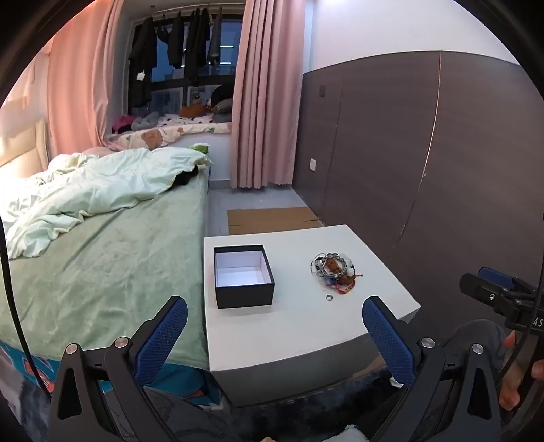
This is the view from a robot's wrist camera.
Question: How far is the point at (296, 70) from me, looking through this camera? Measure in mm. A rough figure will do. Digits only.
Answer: 1411

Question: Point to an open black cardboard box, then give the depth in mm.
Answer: (243, 276), 440 mm

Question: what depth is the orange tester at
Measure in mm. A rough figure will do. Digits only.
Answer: Can't see any orange tester.

